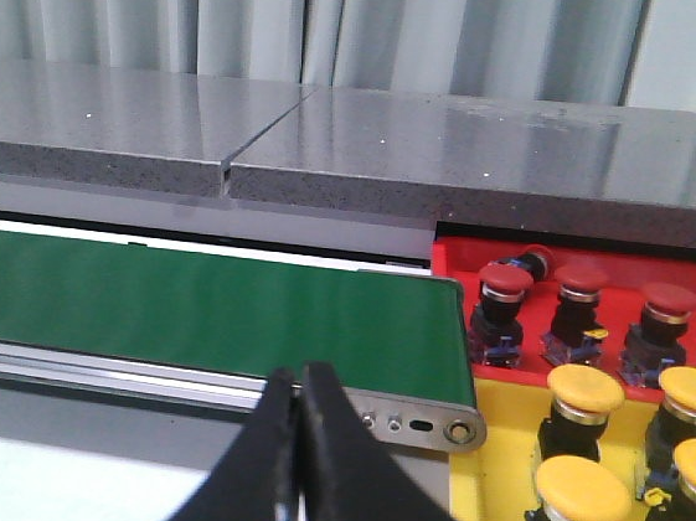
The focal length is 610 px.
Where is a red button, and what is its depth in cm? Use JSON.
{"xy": [504, 278], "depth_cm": 44.5}
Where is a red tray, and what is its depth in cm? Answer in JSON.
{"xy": [457, 254], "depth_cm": 62.9}
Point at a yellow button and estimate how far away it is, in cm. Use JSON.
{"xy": [584, 493], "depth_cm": 25.8}
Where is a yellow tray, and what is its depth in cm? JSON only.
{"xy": [506, 468], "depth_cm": 37.6}
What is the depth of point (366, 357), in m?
0.358
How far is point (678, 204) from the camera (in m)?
0.572
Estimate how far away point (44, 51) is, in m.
1.344
